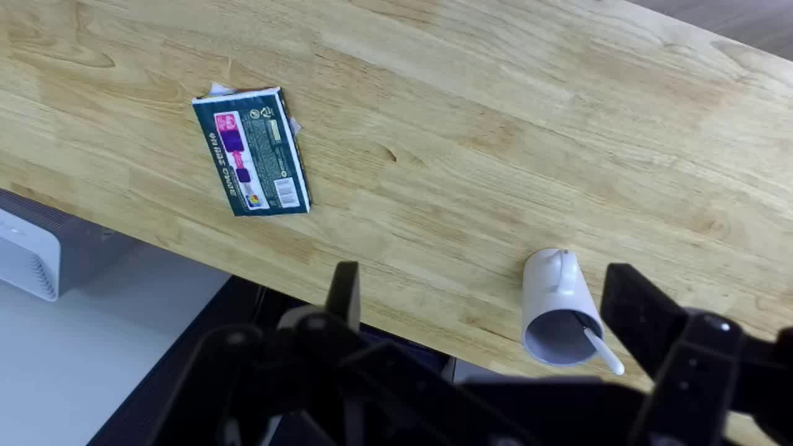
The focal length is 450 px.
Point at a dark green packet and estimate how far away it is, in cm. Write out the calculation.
Location: (251, 155)
Edges: (233, 89), (277, 215)
Span in the image = √((277 - 233)² + (215 - 89)²) = 133 px
Actual span ≈ 16.3 cm
Depth = focal length × actual span / span in the image = 450 × 16.3 / 133 = 55.2 cm
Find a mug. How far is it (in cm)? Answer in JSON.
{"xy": [548, 285], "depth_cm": 50.7}
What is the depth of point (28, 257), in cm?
107.1
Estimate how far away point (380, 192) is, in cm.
58.7
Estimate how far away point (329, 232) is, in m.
0.634
